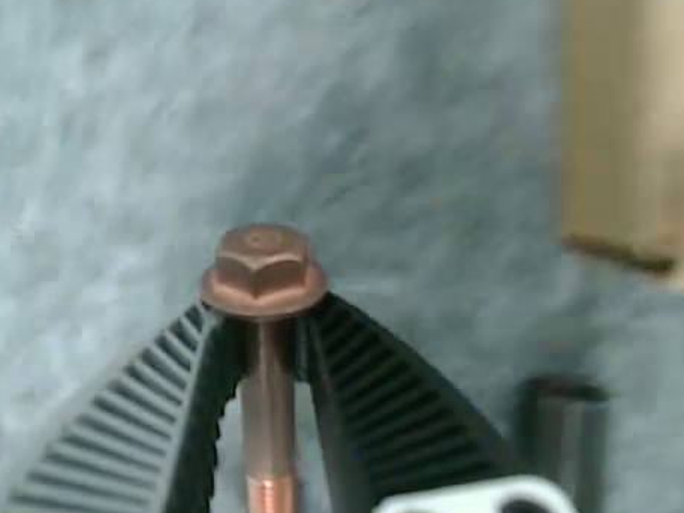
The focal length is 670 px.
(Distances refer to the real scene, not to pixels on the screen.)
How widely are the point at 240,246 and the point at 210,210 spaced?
3.5 centimetres

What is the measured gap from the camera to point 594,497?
143mm

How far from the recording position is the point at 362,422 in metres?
0.093

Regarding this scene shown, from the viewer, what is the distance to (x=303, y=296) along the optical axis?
0.370 feet

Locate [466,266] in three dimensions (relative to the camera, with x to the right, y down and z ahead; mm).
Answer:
(27, 2, 150)

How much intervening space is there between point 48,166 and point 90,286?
0.027 m

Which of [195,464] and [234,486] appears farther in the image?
[234,486]

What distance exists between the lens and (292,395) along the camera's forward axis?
0.404 feet

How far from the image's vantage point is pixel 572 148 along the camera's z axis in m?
0.143

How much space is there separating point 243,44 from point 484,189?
0.061m

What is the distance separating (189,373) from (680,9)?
12.8 centimetres

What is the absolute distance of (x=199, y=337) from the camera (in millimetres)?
108

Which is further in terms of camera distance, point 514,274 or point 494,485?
point 514,274

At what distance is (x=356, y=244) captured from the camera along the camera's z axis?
0.485 ft

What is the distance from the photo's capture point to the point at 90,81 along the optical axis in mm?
142

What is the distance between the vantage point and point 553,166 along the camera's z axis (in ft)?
0.488

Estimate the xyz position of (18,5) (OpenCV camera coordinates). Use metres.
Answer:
(-0.069, -0.054, 0.140)

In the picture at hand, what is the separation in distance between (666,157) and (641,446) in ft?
0.211

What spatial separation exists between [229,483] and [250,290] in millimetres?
58

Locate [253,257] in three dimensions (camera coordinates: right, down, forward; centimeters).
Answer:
(-1.5, 0.0, 11.1)

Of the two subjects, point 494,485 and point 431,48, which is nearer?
point 494,485
